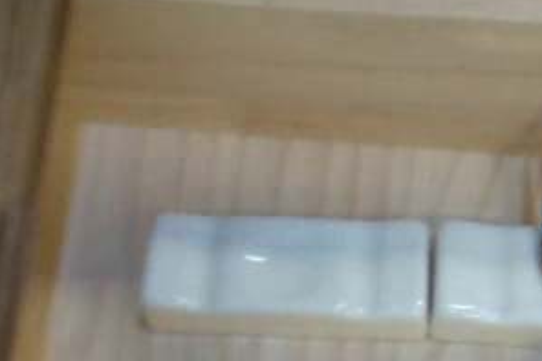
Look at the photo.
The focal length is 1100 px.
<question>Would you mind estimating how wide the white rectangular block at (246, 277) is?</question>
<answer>roughly 4.4cm</answer>
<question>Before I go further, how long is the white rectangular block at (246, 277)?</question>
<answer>roughly 10.2cm</answer>
